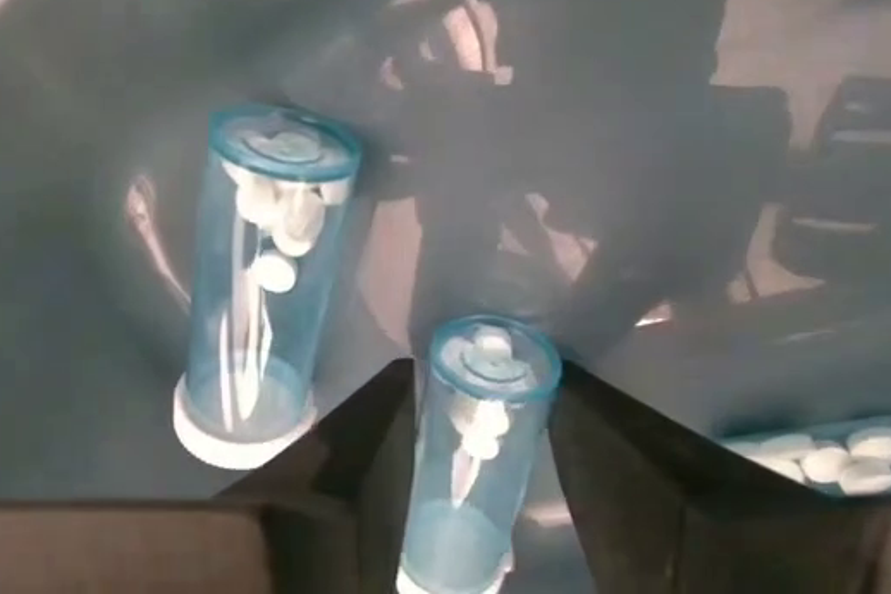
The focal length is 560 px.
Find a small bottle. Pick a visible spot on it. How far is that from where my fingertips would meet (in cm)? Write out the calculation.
Where the fingertips would meet: pixel (484, 386), depth ≈ 11.0 cm
Small bottle: pixel (284, 154), depth ≈ 8.4 cm
Ahead = object depth − fingertip depth = 8.4 − 11.0 = -2.6 cm
Right of the fingertips ≈ -3.2 cm
Down from the fingertips ≈ -3.9 cm
Distance = √(ahead² + right² + down²) = √((-2.6)² + (-3.2)² + (-3.9)²) = 5.7 cm
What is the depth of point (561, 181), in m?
0.087
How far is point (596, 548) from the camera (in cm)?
8.2
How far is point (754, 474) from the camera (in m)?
0.062
